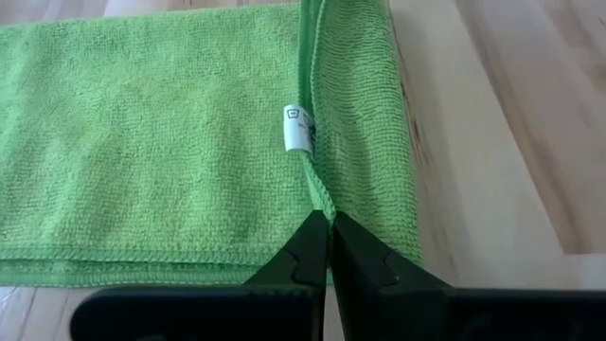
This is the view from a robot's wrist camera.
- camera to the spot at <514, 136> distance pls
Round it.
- Approximately 5 in.
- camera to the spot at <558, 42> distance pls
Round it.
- Approximately 6 in.
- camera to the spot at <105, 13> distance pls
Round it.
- Approximately 8 in.
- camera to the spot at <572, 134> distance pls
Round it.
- Approximately 5 in.
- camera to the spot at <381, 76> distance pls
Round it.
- Approximately 6 in.
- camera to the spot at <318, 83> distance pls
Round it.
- Approximately 5 in.
